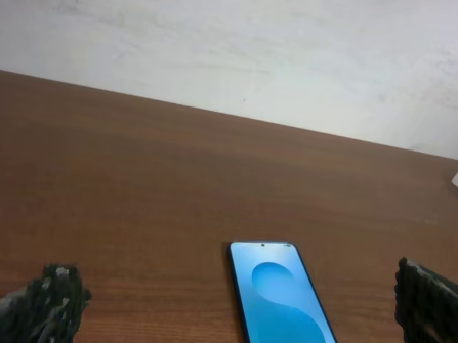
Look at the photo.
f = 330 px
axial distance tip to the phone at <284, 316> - 125mm
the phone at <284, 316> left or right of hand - right
